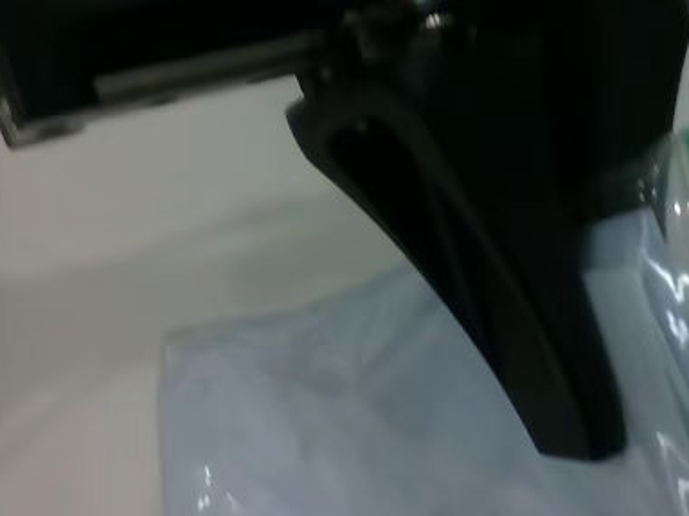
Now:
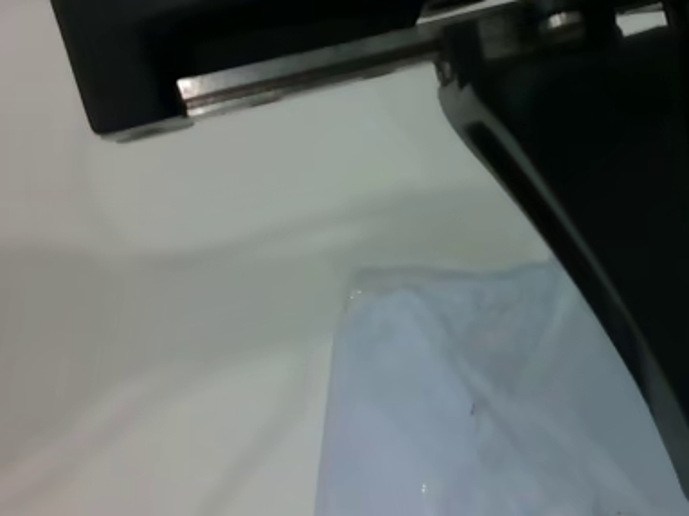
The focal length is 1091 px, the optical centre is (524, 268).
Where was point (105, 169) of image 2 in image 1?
out of view
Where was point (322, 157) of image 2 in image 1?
[211, 182]
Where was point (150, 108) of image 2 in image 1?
moved
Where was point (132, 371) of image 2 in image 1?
[31, 397]
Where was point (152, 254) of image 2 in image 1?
[46, 283]
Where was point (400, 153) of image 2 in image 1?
[286, 175]
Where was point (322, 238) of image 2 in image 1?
[214, 259]
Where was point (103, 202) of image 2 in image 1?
out of view
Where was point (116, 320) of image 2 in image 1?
[13, 350]
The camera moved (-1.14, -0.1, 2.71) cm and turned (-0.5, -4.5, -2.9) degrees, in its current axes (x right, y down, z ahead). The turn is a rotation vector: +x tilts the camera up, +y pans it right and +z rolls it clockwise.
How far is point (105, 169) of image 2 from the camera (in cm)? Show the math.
Same point in image 1: out of view, so can't triangulate
Estimated depth ≈ 45.5 cm
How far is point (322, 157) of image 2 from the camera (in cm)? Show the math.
Same point in image 1: (211, 182)
Lens distortion: small
Corrected for the turn = (211, 182) rotated by (0.5, 4.5, 2.9) degrees = (307, 161)
Disparity in x = 307 - 322 = -15 px
Pixels from centre = 307 - 524 = -217 px
Depth = (focal length × move right - pixels from centre × move ahead) / disparity = (1091 × (-1.14) - (-217) × 2.71) / (-15) = (-1243.74 - (-588.07)) / (-15) = -655.67 / (-15) = 43.7 cm
